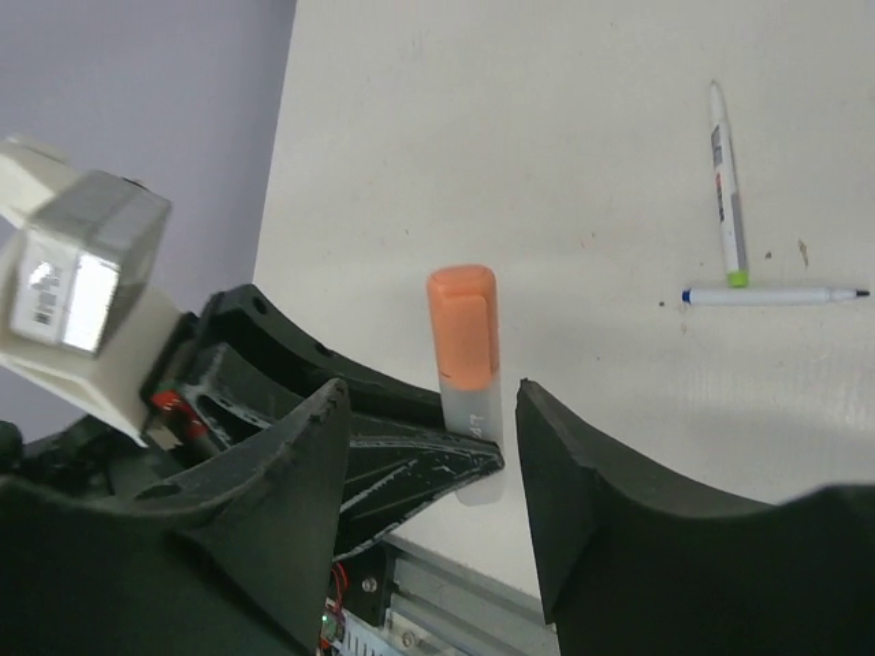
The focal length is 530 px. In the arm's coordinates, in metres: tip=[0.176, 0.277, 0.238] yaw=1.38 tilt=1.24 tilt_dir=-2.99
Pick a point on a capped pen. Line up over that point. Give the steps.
Capped pen: at (465, 343)
Spot straight below the gripper: (698, 423)
Error right in the picture ≈ -0.014 m
Error up in the picture ≈ 0.022 m
Picture right, in the arm's axes = (cos(yaw), sin(yaw)) = (cos(1.38), sin(1.38)) = (0.190, 0.982)
Picture up, in the arm's axes = (-sin(yaw), cos(yaw)) = (-0.982, 0.190)
Move = error right × picture right + error up × picture up = -0.014 × (0.190, 0.982) + 0.022 × (-0.982, 0.190) = (-0.024, -0.010) m
Target = tip + move = (0.176, 0.277) + (-0.024, -0.010) = (0.152, 0.267) m
Distance to move = √((-0.024)² + (-0.010)²) = 0.026 m
Lined up already (within 0.02 m)? 0.026 ≥ 0.02, so no
